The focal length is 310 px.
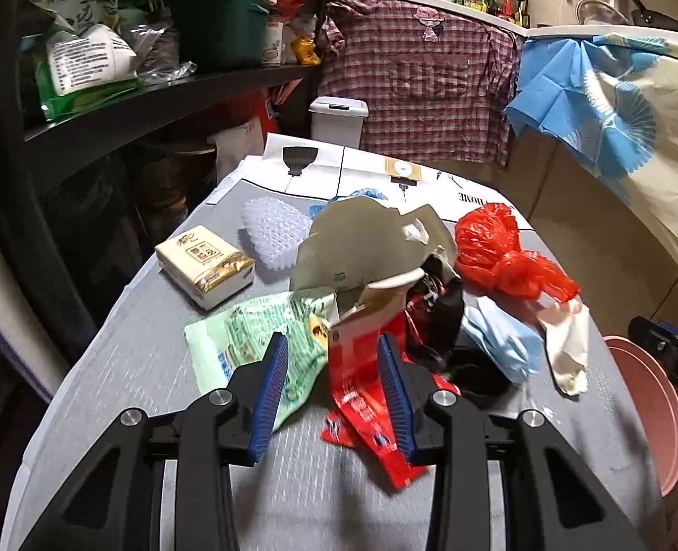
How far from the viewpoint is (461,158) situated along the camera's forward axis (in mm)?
1105

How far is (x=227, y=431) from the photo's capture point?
6.5 centimetres

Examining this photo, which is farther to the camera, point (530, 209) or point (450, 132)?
point (450, 132)

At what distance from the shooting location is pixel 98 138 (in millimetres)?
159

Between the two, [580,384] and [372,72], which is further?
[372,72]

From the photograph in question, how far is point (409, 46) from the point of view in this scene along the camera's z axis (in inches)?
34.29

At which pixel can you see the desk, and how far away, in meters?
(135,386), 0.157 meters

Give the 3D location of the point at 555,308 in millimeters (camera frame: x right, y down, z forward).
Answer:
(204, 33, 235)

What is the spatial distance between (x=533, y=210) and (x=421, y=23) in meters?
0.787

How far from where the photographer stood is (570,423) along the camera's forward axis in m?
0.165

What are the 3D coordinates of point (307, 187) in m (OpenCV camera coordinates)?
(-0.043, -0.119, 0.402)

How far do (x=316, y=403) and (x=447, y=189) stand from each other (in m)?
0.381

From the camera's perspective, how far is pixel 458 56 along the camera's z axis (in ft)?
2.846

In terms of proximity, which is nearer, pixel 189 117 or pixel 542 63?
pixel 189 117

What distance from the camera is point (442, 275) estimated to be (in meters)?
0.190

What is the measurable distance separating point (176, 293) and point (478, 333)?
231 mm

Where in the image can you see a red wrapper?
(363, 386)

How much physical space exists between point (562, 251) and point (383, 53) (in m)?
0.907

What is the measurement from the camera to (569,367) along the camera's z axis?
189mm
